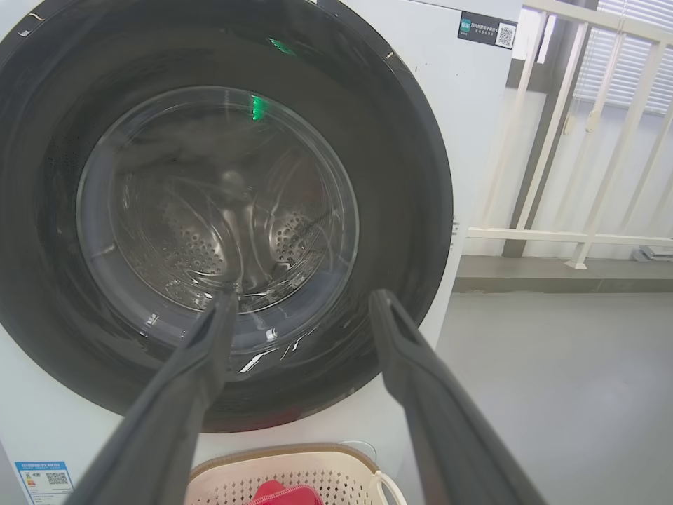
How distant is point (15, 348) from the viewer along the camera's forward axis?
0.337m

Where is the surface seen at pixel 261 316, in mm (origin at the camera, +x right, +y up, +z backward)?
(-96, -82, -432)

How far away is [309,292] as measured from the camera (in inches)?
16.74

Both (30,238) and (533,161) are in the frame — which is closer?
(30,238)

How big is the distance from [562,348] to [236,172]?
3.669ft

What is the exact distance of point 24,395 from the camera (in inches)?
14.23

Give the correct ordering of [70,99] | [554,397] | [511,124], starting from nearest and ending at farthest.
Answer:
[70,99] < [554,397] < [511,124]

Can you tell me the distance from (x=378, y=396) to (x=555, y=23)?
142.5 cm

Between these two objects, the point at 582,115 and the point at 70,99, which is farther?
the point at 582,115

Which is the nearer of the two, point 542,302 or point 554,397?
point 554,397

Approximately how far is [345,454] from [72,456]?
0.368m

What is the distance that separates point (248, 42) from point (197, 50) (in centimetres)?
4.2

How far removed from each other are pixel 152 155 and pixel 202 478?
0.411m

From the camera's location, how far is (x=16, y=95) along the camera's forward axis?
0.763 feet

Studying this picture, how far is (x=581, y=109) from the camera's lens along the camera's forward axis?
1.353 metres

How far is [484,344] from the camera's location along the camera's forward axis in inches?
41.81

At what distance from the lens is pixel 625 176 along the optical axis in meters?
1.509

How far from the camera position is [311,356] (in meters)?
0.401

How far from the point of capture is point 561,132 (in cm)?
141.5

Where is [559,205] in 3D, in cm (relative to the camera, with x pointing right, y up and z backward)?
(97.7, 20.9, -157.4)

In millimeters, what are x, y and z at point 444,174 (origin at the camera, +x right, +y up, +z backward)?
(104, 75, -339)

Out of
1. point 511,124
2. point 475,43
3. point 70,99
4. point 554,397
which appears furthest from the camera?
point 511,124

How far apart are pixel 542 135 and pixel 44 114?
163.0 centimetres
